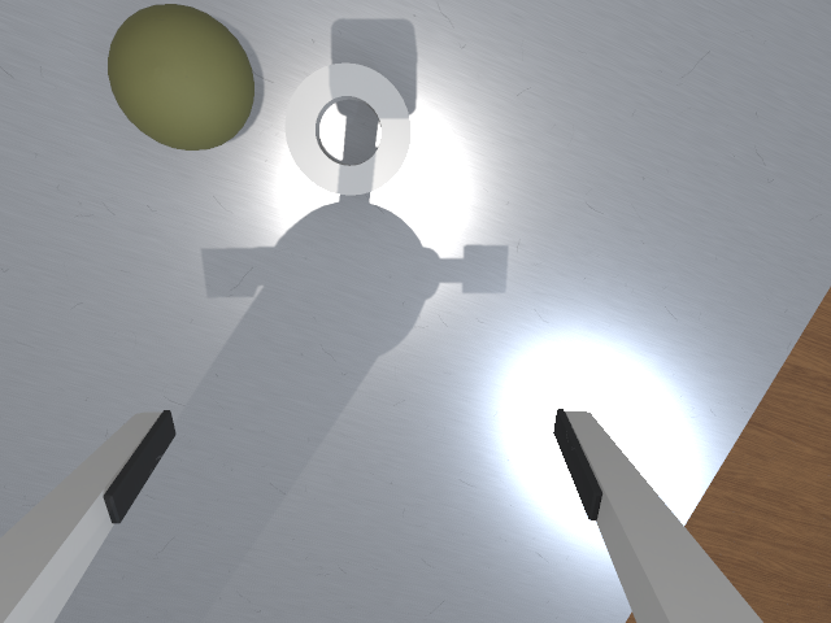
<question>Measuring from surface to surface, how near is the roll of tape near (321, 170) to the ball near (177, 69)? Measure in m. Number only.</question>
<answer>0.015</answer>
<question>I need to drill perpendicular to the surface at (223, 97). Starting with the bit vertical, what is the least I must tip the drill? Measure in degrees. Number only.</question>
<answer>51</answer>
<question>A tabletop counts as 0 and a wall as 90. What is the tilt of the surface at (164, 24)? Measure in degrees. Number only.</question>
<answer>38</answer>
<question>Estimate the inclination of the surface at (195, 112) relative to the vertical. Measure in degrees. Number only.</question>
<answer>53</answer>
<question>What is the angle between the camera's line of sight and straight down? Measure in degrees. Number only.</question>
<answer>18</answer>
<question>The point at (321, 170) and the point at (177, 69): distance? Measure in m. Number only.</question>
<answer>0.075</answer>
